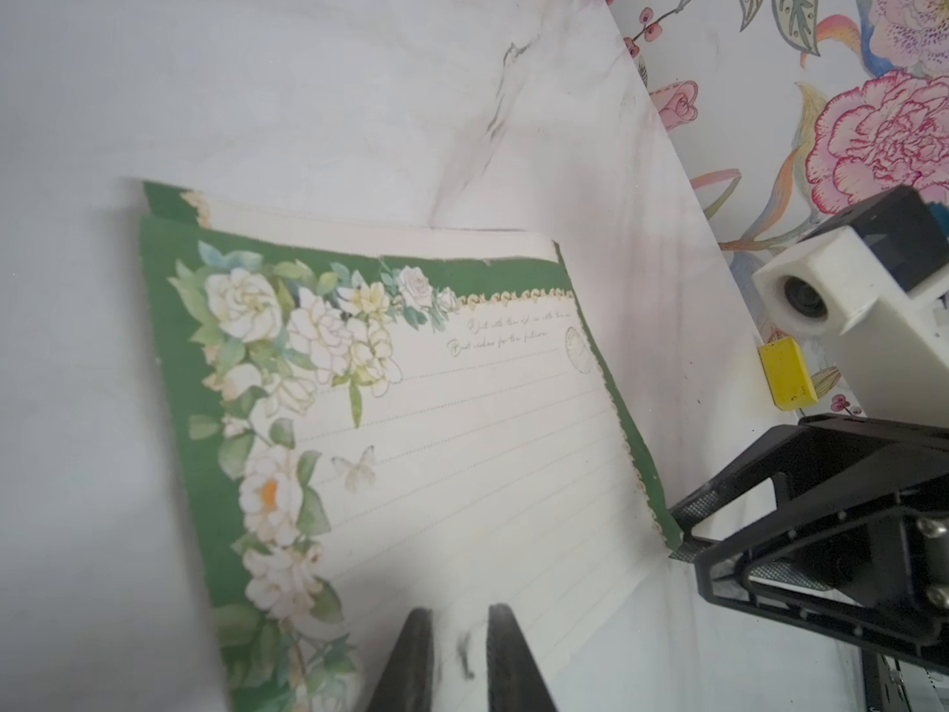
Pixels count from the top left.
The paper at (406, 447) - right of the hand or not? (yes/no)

No

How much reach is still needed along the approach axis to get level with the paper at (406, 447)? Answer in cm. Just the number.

3.2

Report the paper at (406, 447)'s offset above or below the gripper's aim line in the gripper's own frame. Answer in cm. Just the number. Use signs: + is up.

2.3

